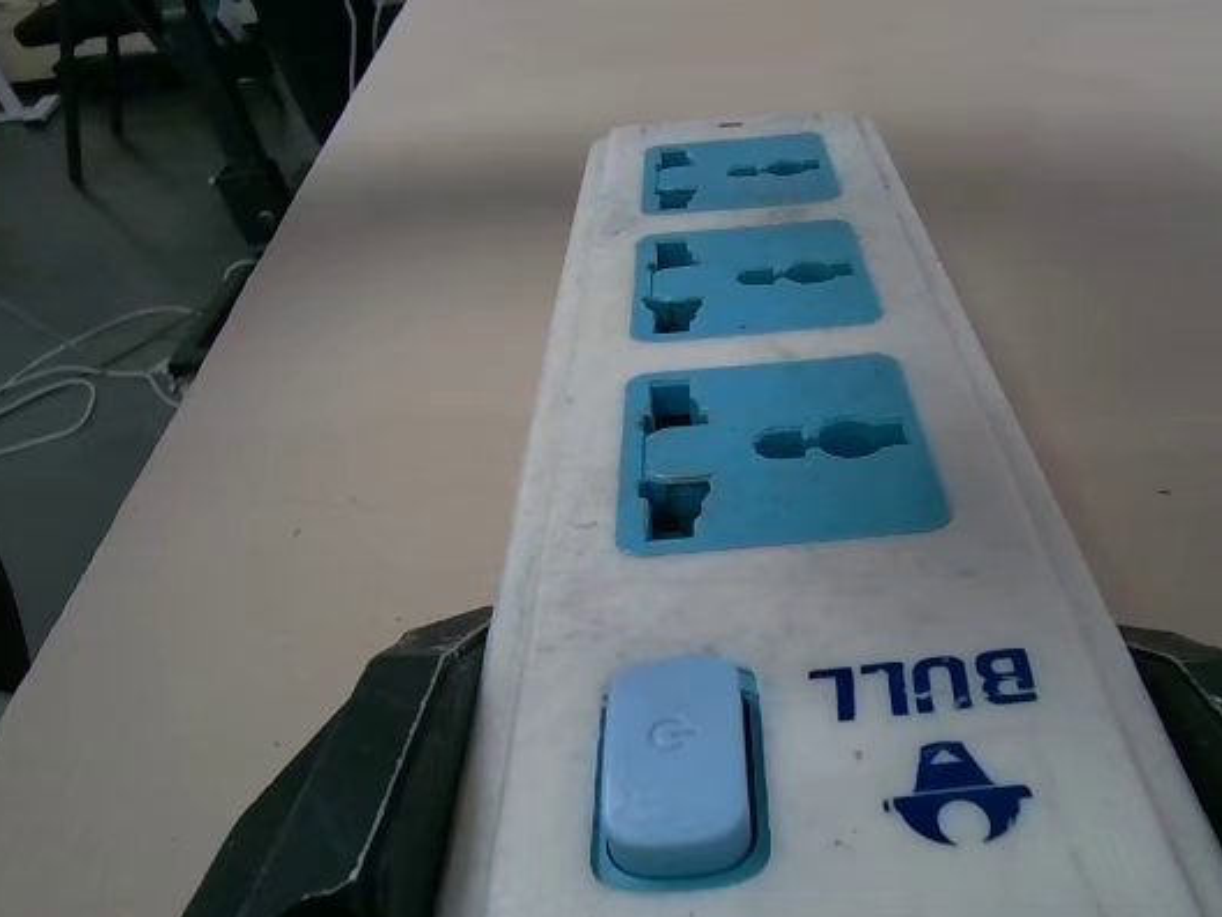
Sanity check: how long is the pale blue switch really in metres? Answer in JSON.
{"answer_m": 0.016}

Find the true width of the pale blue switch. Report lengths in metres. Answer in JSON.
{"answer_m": 0.010}

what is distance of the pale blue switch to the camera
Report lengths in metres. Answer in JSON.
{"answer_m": 0.064}

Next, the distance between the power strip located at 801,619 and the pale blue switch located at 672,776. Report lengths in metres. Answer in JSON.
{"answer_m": 0.019}

